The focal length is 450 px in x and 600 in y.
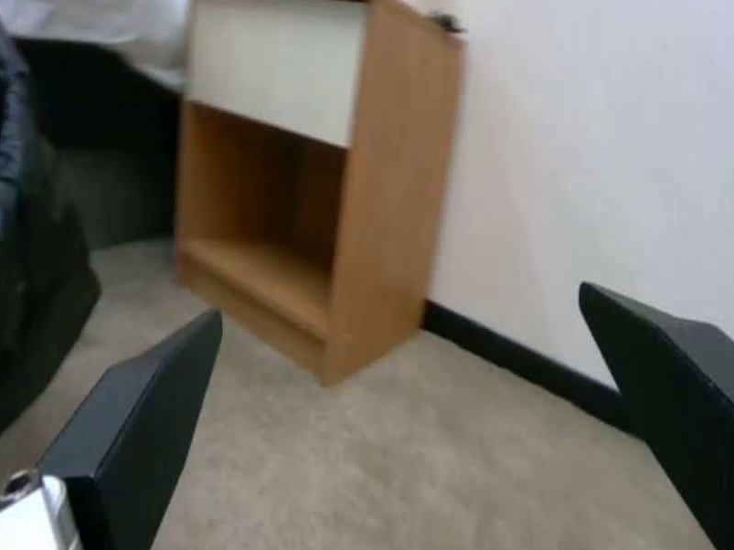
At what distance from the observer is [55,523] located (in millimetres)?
67

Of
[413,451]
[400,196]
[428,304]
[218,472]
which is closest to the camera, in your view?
[218,472]

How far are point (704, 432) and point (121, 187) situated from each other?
106.4cm

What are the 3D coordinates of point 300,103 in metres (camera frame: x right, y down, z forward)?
(-0.098, -0.190, 0.661)

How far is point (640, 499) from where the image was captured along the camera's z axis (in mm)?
623

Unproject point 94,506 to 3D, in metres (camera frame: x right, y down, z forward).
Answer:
(-0.045, 0.029, 0.075)

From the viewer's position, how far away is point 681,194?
0.683 metres

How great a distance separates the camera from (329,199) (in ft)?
3.409

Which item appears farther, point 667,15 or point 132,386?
point 667,15

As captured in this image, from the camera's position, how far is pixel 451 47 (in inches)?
30.66

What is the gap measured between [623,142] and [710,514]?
0.751 m

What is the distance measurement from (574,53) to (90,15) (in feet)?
2.531

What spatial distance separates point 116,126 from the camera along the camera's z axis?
821mm

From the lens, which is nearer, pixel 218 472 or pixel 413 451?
pixel 218 472

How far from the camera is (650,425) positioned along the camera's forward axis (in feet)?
0.326

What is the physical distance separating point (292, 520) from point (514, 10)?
717 mm

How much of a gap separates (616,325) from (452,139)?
0.790m

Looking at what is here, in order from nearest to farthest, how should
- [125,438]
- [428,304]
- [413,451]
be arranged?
1. [125,438]
2. [413,451]
3. [428,304]

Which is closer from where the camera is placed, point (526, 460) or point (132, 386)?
point (132, 386)

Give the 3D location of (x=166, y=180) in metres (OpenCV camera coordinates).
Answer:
(-0.482, -0.171, 1.079)

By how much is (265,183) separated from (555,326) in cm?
64.0

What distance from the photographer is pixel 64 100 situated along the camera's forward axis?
0.734m

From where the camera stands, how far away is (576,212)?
0.771 meters
